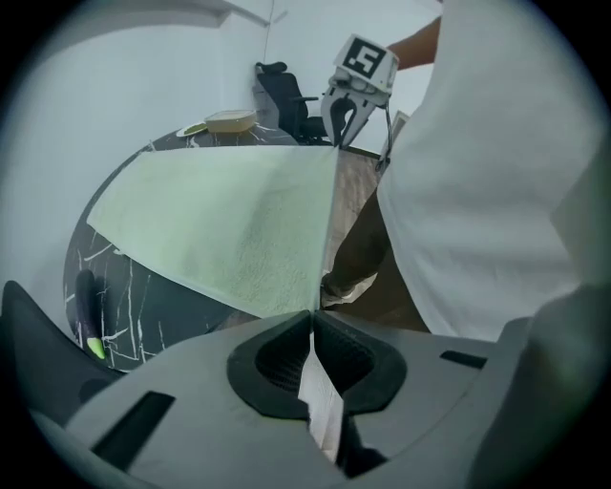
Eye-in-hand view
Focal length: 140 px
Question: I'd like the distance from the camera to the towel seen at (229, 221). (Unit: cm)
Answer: 18.8 cm

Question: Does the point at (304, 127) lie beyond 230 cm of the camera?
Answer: no

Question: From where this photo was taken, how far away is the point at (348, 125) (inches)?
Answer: 8.4 in

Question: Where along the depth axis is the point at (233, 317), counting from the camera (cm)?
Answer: 14.2 cm

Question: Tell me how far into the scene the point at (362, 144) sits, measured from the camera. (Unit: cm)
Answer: 165.0 cm

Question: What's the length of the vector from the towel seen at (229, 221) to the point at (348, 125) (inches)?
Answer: 10.3 in

